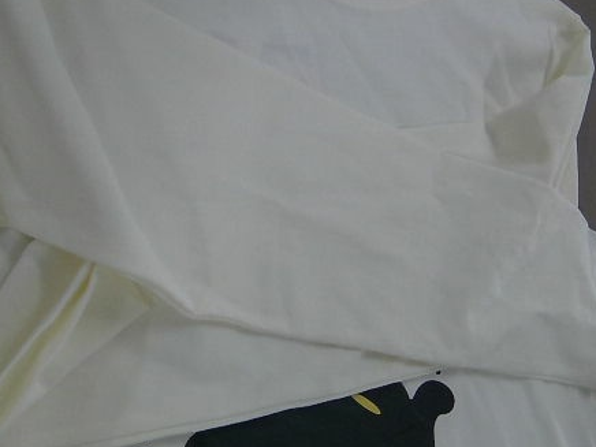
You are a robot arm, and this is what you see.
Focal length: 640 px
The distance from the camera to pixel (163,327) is 297 millimetres.
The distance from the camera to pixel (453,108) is 418 millimetres.
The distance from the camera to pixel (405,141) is 392 millimetres.
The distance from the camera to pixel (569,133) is 475 millimetres.
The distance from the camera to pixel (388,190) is 380 millimetres.
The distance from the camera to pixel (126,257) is 293 millimetres.
